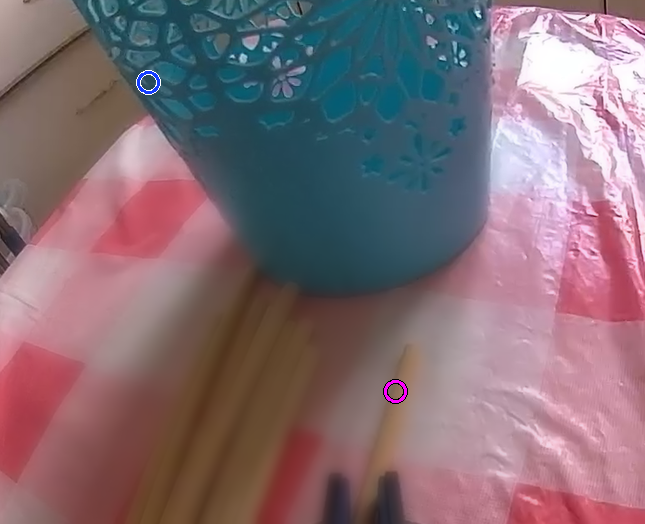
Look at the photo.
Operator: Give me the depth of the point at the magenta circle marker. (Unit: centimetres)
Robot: 14.3 centimetres.
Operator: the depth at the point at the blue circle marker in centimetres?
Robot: 12.6 centimetres.
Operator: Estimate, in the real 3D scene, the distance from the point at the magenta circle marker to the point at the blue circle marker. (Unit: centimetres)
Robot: 11.1 centimetres.
